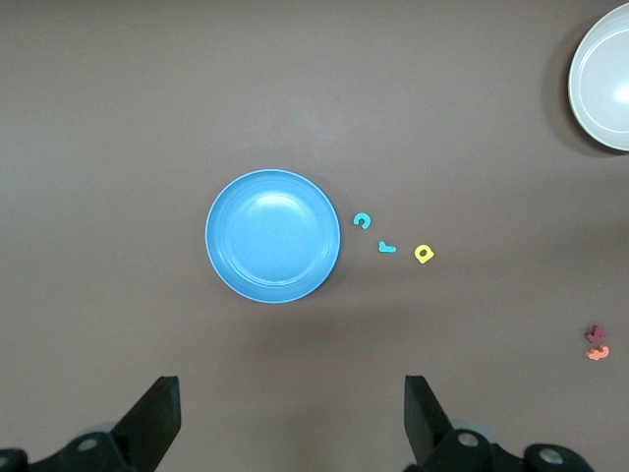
Looking at the wrist feed, should the fingers be moved up or down to point at the blue plate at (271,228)? Reply in plain English. I'd say up.
gripper pushed 0.2m where it points... still short of the blue plate? Yep
Which way is the blue plate from the gripper, left or right? Reply in plain English. It's left for the blue plate.
